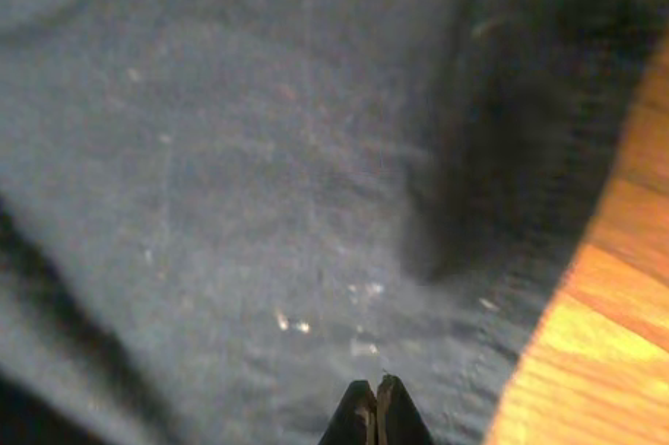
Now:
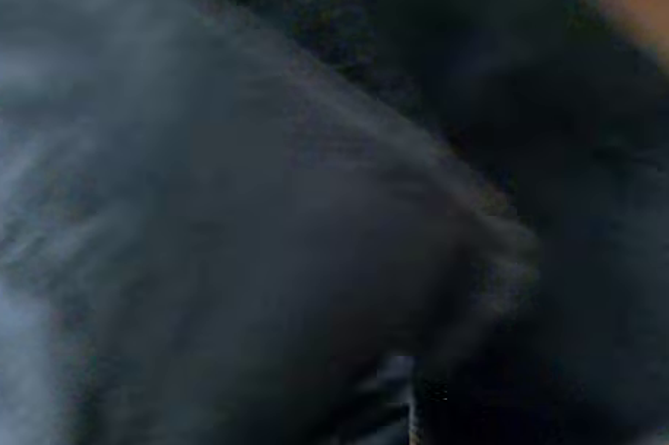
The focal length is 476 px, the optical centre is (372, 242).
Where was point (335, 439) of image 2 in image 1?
on the gripper
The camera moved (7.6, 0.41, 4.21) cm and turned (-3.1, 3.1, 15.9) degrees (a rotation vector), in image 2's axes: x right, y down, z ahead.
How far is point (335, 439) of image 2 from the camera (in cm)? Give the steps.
Match in image 1: it moves with the camera, so can't triangulate
Depth by eye ≈ 7.0 cm
